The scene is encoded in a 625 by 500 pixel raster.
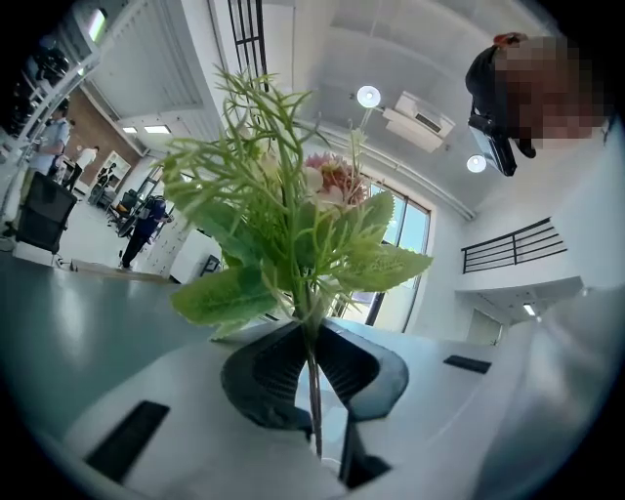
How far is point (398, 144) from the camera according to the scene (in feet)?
11.097

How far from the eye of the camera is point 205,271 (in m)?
2.523

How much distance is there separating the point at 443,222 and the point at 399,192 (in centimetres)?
163.1

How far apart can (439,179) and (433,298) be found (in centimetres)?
368.2

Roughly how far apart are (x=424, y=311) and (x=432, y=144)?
4.165m

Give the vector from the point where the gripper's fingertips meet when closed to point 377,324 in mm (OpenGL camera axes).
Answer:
(1519, -1720, -2915)

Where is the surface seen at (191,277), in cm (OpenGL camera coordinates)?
(-215.7, -53.8, -222.1)

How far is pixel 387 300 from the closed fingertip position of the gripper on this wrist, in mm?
3742

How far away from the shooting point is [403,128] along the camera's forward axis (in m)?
2.673

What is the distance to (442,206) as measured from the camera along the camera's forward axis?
367.3cm

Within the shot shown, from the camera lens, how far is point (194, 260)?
7.378ft

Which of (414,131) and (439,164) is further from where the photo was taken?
(439,164)

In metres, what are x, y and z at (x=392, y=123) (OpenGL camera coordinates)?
(1.986, 3.072, -2.718)

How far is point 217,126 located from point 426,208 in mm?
5474

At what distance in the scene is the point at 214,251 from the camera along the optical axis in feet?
8.549

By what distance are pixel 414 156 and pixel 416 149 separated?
23.6 cm

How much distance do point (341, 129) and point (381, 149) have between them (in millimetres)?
1378

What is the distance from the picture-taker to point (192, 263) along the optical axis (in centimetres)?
223.1

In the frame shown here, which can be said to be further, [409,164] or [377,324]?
[409,164]

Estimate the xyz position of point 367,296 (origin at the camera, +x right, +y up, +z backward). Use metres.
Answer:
(1.287, -1.104, -3.163)

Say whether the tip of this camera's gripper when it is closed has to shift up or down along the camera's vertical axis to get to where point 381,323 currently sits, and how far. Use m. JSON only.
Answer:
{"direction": "down", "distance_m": 1.711}

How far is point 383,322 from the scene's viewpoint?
304.0 centimetres

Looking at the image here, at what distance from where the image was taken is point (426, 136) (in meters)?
2.536
